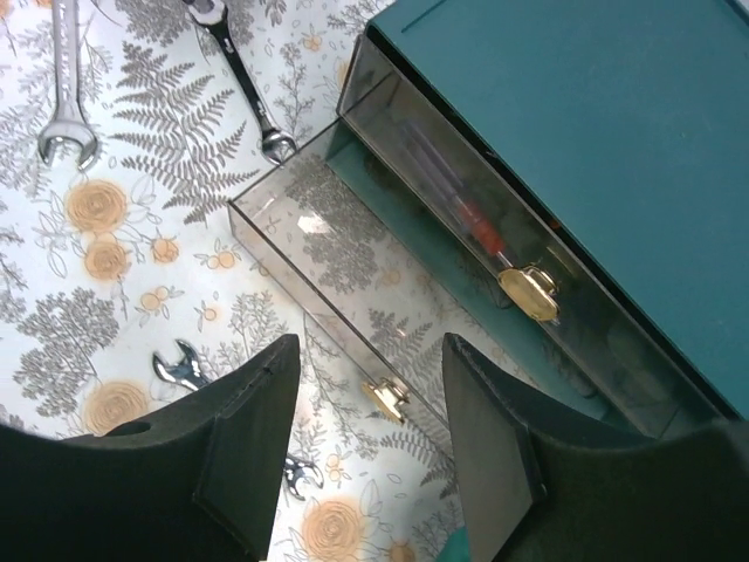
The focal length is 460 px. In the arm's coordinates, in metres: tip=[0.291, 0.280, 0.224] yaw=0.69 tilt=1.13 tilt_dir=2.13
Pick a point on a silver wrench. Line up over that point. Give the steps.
Silver wrench: at (68, 125)
Where the gripper would land: (300, 376)
Error right in the picture ≈ -0.178 m
Error up in the picture ≈ 0.178 m
Picture right, in the arm's axes = (cos(yaw), sin(yaw)) = (cos(0.69), sin(0.69)) = (0.771, 0.637)
Picture up, in the arm's axes = (-sin(yaw), cos(yaw)) = (-0.637, 0.771)
Move = error right · picture right + error up · picture up = -0.178 · (0.771, 0.637) + 0.178 · (-0.637, 0.771) = (-0.251, 0.024) m
Target = tip + move = (0.291, 0.280) + (-0.251, 0.024) = (0.040, 0.304) m
Length of the move = √((-0.251)² + 0.024²) = 0.252 m
Lined up already (within 0.02 m)? 0.252 ≥ 0.02, so no
